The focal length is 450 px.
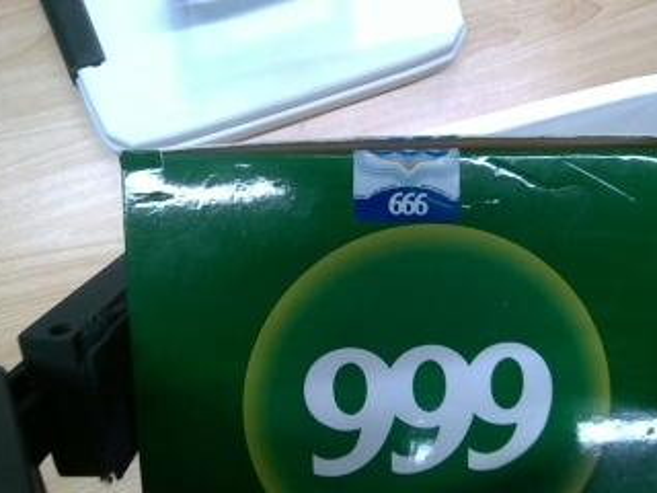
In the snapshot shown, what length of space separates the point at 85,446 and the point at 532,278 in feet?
0.233

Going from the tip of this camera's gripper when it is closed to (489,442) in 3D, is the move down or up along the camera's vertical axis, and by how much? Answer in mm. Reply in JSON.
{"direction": "down", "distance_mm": 23}

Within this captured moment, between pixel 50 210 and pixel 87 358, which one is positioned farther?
pixel 50 210

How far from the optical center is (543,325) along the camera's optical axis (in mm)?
66

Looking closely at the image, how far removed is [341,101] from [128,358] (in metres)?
0.248

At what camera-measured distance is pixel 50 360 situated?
6.4 cm

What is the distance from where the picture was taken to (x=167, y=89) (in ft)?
0.862

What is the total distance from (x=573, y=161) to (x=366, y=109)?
0.250 m

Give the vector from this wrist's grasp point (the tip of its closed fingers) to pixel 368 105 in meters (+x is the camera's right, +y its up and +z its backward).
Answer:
(0.011, 0.103, -0.187)

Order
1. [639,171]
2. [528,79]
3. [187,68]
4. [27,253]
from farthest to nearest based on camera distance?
[528,79]
[27,253]
[187,68]
[639,171]

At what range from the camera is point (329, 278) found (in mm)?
66

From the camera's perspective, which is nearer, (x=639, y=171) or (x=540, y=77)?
(x=639, y=171)

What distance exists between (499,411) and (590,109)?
0.171 m

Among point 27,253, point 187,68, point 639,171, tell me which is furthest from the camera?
point 27,253

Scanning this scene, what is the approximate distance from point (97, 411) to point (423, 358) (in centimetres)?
4.8

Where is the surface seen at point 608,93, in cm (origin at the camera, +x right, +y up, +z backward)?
(12.1, 6.6, -18.3)

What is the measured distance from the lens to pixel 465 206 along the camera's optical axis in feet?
0.210

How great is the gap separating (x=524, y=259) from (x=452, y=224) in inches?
0.48

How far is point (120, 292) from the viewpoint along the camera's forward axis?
0.075 m

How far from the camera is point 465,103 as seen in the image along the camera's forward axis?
0.306 m

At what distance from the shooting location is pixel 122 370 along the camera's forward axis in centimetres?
7.2

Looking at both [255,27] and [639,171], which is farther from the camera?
[255,27]

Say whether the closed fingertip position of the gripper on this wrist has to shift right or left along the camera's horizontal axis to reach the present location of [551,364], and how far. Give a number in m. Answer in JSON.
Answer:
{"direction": "right", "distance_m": 0.018}

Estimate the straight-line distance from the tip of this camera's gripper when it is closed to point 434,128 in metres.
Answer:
0.219

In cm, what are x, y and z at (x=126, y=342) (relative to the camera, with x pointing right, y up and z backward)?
(-3.2, -1.5, -7.2)

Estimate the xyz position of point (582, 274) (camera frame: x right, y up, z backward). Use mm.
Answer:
(38, -4, -65)

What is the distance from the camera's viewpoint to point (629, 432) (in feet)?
0.220
